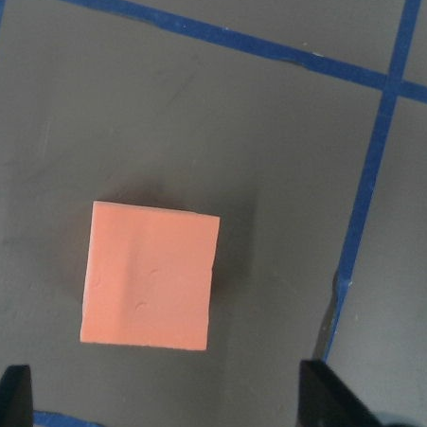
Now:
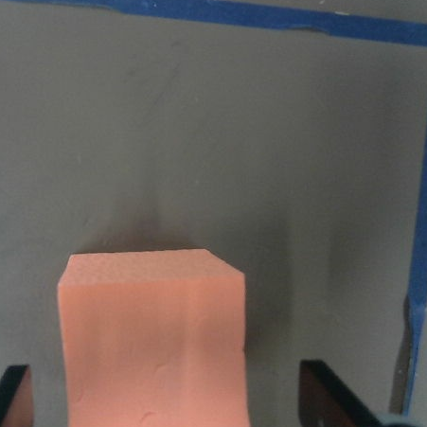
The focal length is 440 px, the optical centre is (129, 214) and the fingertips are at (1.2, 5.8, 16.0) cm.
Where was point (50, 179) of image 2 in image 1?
[87, 142]
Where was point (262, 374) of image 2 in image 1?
[221, 314]
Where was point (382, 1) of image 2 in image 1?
[349, 50]
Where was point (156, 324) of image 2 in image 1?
[155, 242]
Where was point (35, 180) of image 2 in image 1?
[76, 141]
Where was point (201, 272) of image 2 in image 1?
[190, 214]
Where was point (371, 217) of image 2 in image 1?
[318, 207]
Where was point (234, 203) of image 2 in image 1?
[219, 181]
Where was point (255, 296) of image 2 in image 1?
[224, 253]
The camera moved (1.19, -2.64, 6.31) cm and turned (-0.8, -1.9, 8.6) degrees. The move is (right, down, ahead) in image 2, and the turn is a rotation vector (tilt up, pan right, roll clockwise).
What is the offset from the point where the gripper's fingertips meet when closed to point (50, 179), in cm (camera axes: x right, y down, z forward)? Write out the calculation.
In image 1: (87, 142)
Lens distortion: small
Without the rotation = (87, 142) rotated by (0.8, 1.9, -8.6) degrees = (91, 142)
Disparity in x = 91 - 50 = 41 px
Pixels from centre = 91 - 129 = -38 px
Depth = (focal length * move right - pixels from centre * move ahead) / disparity = (440 * 1.19 - (-38) * 6.31) / 41 = (523.6 - (-239.78)) / 41 = 763.38 / 41 = 18.6 cm
Right of the camera = (x - centre x) * depth / focal length = (50 - 129) * 18.6 / 440 = -3.3 cm
Down from the camera = (y - centre y) * depth / focal length = (179 - 214) * 18.6 / 440 = -1.5 cm
From the fingertips = (right, down, depth) - fingertips = (-3.3, -1.5, 18.6) - (1.2, 5.8, 16.0) = (-4.5, -7.3, 2.6) cm
Between the fingers? no
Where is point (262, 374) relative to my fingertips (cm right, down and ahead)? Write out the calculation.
In image 1: (221, 314)
Lens distortion: small
Without the rotation = (221, 314) rotated by (0.8, 1.9, -8.6) degrees = (250, 292)
Disparity in y = 292 - 374 = -82 px
Pixels from centre = 292 - 214 = 78 px
Depth = (focal length * move down - pixels from centre * move ahead) / disparity = (440 * (-2.64) - 78 * 6.31) / (-82) = (-1161.6 - 492.18) / (-82) = -1653.78 / (-82) = 20.2 cm
Right of the camera = (x - centre x) * depth / focal length = (262 - 129) * 20.2 / 440 = 6.1 cm
Down from the camera = (y - centre y) * depth / focal length = (374 - 214) * 20.2 / 440 = 7.3 cm
From the fingertips = (right, down, depth) - fingertips = (6.1, 7.3, 20.2) - (1.2, 5.8, 16.0) = (4.9, 1.5, 4.2) cm
Between the fingers? no
